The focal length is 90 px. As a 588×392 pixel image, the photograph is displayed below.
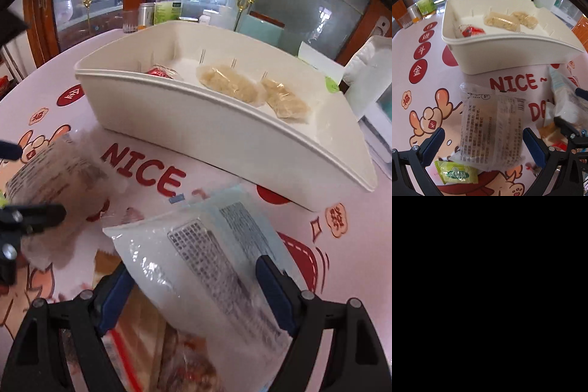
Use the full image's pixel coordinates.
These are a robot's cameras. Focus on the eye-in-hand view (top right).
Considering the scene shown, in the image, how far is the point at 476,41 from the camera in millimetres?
75

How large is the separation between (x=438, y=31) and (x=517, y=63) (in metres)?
0.236

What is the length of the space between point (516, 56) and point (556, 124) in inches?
4.79

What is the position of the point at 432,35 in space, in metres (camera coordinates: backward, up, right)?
(-0.180, 0.182, -0.156)

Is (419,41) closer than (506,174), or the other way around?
(506,174)

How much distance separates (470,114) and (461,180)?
4.34 inches

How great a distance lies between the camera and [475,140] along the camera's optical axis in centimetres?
8.9

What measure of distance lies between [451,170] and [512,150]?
9.6 cm

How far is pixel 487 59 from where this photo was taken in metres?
0.116

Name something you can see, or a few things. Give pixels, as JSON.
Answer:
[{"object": "clear cracker pack", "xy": [491, 132]}]

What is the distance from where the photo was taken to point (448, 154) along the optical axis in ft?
0.388

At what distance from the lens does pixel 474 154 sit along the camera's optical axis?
8.5 cm

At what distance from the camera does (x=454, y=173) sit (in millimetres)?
97

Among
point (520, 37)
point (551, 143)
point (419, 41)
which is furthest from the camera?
point (419, 41)

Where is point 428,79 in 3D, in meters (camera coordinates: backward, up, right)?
(-0.147, 0.038, -0.116)

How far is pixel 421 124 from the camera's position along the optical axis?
0.411 feet

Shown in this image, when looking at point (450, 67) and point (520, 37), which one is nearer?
point (520, 37)

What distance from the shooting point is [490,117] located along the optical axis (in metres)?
0.098
